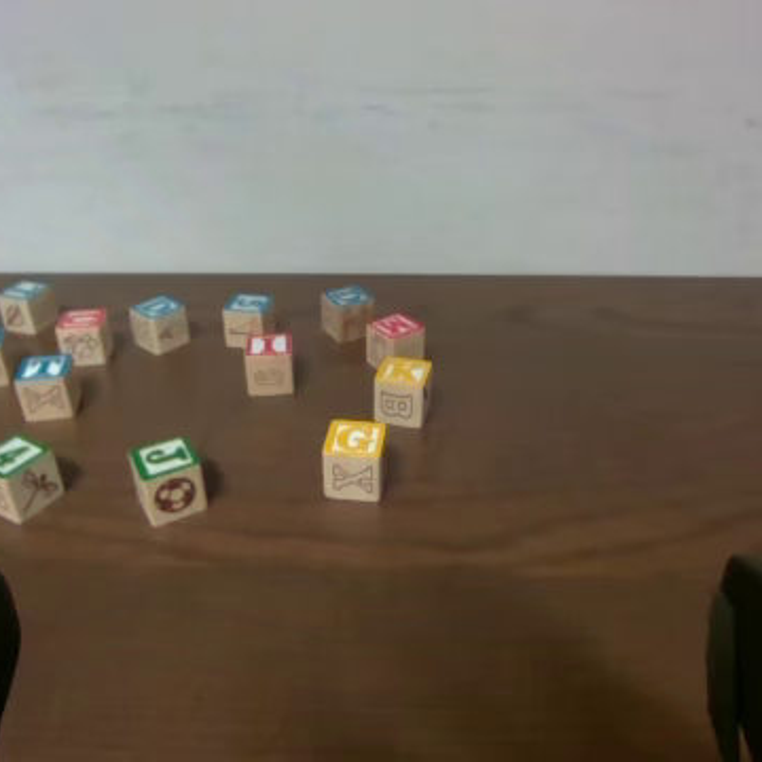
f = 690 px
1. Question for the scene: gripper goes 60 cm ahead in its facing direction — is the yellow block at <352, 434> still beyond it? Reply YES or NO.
NO
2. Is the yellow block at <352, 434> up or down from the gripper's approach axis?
down
